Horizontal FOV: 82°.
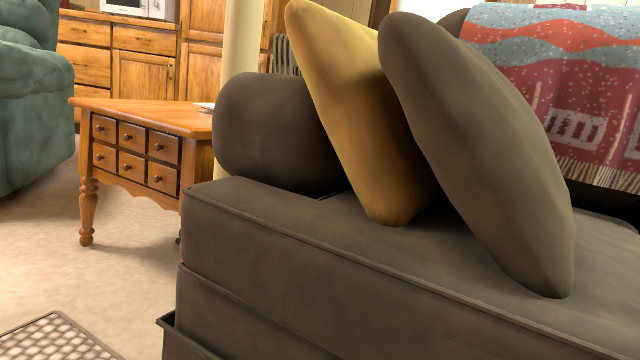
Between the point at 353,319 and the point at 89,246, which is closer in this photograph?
the point at 353,319

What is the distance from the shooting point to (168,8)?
2.352m

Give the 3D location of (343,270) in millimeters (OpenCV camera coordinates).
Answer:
(26, 100, 410)

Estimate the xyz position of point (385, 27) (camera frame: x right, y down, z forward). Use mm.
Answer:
(69, -161, 391)

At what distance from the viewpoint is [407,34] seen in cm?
37.9

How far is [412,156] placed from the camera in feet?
1.652

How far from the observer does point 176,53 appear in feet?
7.963

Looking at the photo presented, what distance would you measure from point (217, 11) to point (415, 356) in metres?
2.397

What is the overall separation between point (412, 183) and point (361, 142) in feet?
0.282

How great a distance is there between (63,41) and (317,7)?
2822 millimetres

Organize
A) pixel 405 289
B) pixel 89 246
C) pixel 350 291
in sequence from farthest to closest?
pixel 89 246
pixel 350 291
pixel 405 289

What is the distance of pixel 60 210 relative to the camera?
1469 mm

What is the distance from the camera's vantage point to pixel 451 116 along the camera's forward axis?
372mm

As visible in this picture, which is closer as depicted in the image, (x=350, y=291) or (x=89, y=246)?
(x=350, y=291)

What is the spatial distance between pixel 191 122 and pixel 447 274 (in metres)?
0.790

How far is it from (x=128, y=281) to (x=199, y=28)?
1.797 metres

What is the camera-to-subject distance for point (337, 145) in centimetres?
50.5

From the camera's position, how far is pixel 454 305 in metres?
0.358

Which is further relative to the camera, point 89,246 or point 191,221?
point 89,246

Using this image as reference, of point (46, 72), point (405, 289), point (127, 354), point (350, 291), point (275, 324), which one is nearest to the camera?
point (405, 289)

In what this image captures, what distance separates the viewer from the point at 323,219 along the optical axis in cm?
47.5

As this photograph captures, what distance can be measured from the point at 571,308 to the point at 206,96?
240.8 cm

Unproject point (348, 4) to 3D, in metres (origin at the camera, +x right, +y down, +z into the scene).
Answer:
(0.210, -1.294, 2.728)
